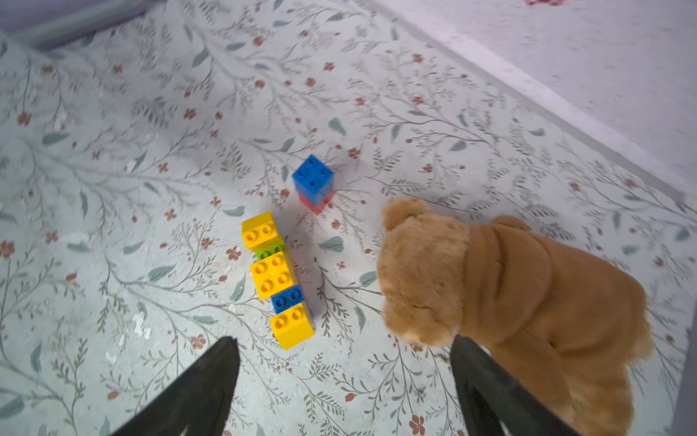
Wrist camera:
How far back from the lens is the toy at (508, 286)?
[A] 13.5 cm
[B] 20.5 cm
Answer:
[B] 20.5 cm
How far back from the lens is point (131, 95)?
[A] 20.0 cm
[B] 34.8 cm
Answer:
[B] 34.8 cm
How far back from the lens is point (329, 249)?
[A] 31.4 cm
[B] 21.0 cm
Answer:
[A] 31.4 cm
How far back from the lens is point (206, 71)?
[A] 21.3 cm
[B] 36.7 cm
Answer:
[B] 36.7 cm
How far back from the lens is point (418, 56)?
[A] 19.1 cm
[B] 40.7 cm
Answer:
[B] 40.7 cm
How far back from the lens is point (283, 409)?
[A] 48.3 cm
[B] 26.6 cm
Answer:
[B] 26.6 cm
